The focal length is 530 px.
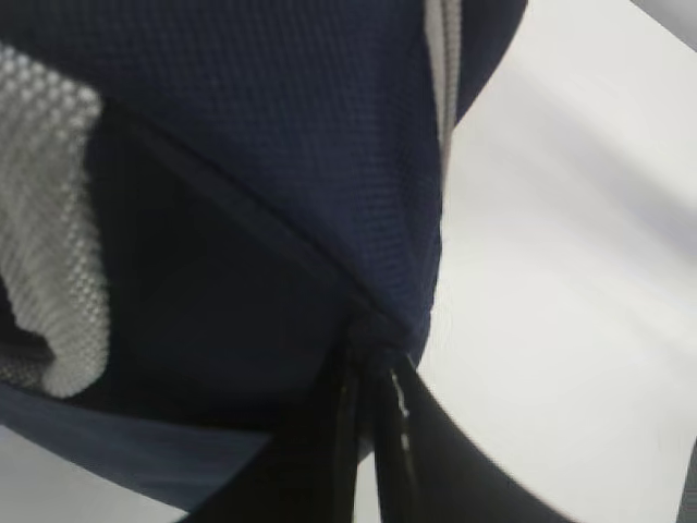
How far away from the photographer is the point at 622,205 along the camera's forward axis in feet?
1.48

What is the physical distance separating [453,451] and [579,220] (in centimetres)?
38.9

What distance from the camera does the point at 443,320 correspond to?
33.9 centimetres

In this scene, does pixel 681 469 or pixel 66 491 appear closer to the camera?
pixel 66 491

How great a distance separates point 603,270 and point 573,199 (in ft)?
0.20

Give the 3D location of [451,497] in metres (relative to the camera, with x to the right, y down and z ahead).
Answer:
(0.012, 0.031, 0.065)

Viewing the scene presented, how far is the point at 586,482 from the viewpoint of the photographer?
12.76 inches

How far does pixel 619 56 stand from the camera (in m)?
0.54

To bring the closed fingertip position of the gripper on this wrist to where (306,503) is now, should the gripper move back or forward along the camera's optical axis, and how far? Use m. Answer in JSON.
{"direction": "back", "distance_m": 0.056}

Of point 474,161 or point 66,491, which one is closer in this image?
point 66,491

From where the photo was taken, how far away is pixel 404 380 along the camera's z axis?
97 millimetres

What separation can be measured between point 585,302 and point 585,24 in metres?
0.31

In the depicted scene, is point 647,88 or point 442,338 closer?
point 442,338

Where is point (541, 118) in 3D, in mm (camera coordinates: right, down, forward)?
(166, -108, 463)

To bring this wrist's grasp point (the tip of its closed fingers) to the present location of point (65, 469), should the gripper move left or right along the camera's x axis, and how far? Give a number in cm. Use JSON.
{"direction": "left", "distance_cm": 12.3}

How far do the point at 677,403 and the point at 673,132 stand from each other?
0.875ft

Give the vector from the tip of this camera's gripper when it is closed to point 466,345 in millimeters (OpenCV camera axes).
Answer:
(71, 29, 217)

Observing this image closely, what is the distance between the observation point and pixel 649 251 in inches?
17.25

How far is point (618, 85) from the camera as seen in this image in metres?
0.52

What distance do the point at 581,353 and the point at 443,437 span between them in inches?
12.74

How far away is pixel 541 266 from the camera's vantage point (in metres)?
0.39

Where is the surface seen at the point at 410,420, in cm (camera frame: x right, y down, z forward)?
(1.0, 2.8, 8.5)

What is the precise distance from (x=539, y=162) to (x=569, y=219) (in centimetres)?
5.3

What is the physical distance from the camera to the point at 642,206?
0.46 meters

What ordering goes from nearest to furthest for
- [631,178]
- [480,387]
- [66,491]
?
1. [66,491]
2. [480,387]
3. [631,178]

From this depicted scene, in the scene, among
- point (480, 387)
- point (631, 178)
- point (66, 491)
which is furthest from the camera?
point (631, 178)

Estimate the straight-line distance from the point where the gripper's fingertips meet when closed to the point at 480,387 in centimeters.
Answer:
22.7
